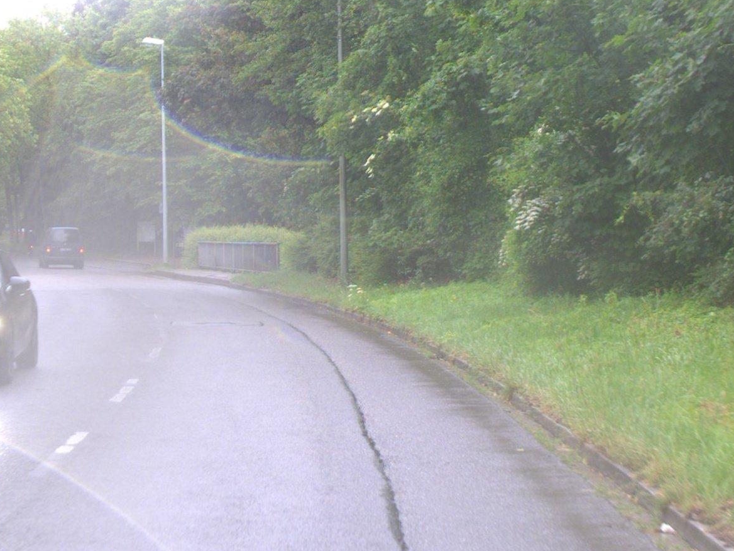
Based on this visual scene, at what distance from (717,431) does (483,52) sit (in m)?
26.8

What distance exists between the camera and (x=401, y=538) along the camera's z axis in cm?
1067

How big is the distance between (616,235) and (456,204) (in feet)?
31.7

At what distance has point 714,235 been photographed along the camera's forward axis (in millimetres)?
28465

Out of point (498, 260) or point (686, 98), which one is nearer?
point (686, 98)

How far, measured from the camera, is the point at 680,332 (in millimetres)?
21829

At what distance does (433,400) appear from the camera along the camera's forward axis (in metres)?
18.7

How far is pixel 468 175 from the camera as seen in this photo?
1557 inches

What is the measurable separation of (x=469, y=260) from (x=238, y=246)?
31.5 metres

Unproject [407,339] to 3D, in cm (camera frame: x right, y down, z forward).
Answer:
(54, 85, 2862)

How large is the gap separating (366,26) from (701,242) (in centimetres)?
2023

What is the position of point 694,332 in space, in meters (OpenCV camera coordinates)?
(3.25, 0.56, 21.41)

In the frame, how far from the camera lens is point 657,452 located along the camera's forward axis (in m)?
12.7

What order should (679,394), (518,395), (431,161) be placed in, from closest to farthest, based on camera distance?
(679,394) < (518,395) < (431,161)

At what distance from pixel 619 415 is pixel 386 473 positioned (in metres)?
1.70

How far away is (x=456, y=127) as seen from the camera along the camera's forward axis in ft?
132

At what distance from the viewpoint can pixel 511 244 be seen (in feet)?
130

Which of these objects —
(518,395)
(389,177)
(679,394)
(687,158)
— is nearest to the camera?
(679,394)

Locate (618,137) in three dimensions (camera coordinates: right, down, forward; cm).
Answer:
(351, -191, 3009)

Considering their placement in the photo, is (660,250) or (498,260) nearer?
(660,250)

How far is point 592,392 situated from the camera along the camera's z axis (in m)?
15.9

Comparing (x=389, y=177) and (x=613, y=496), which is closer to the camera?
(x=613, y=496)

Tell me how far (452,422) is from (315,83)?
35.3 metres
